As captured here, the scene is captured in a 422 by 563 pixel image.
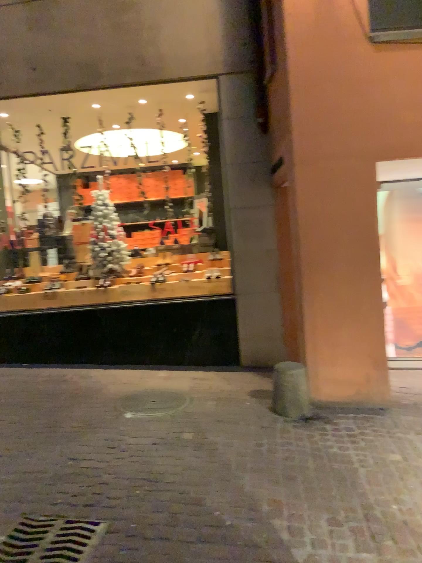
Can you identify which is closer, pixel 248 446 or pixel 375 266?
pixel 248 446

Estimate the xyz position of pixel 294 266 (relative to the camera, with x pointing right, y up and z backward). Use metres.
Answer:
(0.77, 0.08, -4.25)

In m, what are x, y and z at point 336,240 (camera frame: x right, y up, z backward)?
(1.12, 0.32, -4.15)

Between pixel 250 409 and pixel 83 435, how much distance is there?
4.73 feet

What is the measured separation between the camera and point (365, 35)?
13.3 feet

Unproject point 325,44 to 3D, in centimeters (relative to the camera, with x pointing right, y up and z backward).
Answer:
(101, 202, -407)

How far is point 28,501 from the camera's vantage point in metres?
2.67

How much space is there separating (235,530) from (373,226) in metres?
2.80

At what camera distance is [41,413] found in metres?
3.95

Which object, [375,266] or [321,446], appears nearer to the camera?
[321,446]

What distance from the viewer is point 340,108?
13.4 feet

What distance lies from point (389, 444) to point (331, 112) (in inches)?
109

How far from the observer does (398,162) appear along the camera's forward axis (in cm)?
410

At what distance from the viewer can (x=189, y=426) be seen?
3.72m

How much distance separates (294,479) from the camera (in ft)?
9.51

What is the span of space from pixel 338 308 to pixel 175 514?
236 cm

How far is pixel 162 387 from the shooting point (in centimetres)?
473

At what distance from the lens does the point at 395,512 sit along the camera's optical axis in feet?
8.40

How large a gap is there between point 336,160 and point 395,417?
7.42ft

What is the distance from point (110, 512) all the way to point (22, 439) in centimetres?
123
